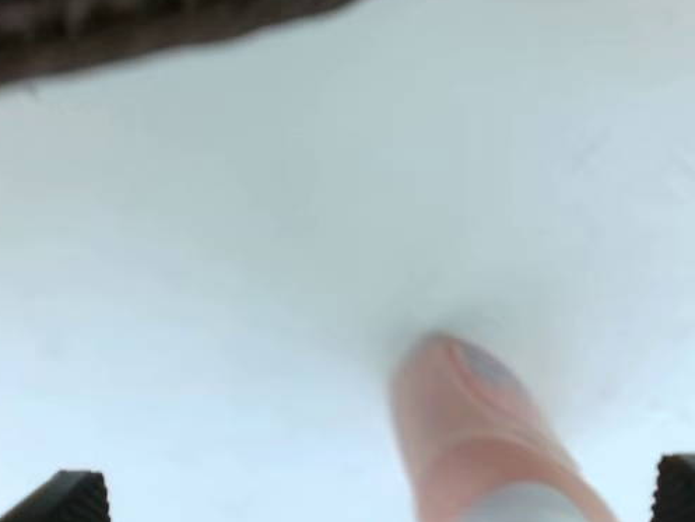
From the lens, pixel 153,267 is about 25 cm away.
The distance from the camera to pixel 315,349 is 25 cm.
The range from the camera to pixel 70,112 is 24 cm.
